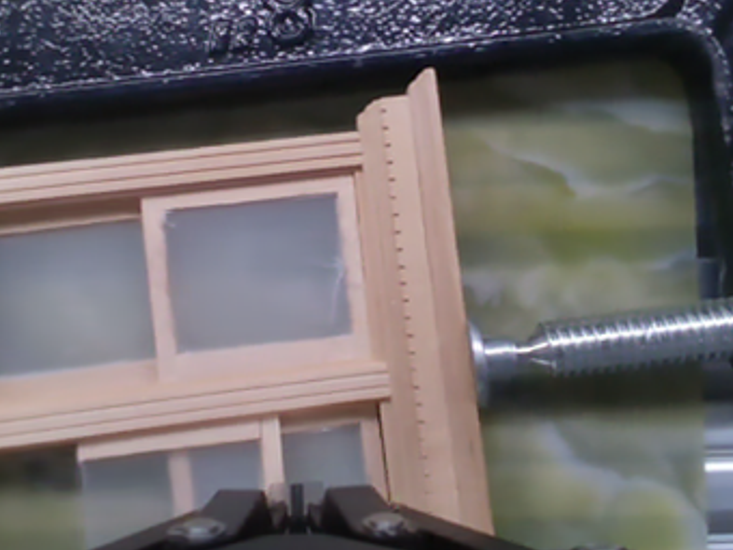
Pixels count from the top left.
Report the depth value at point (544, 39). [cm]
26.4 cm

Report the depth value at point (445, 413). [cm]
25.3 cm

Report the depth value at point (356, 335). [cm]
26.4 cm

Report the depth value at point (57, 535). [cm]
27.3 cm

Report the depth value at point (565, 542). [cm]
27.9 cm

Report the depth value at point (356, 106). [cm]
27.3 cm

